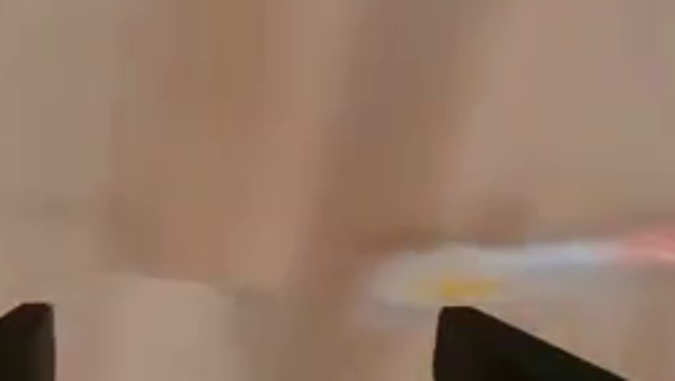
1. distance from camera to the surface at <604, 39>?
0.230 meters
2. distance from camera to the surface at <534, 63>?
0.226 meters
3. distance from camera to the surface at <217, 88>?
0.203 meters
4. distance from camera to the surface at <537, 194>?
0.239 meters
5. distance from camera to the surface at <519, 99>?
0.228 meters
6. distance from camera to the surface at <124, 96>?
0.197 meters
